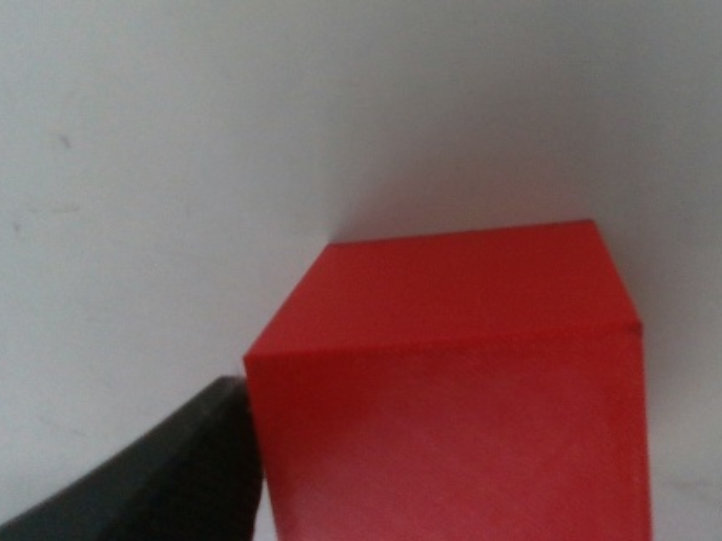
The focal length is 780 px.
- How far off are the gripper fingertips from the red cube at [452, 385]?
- 0.9 inches
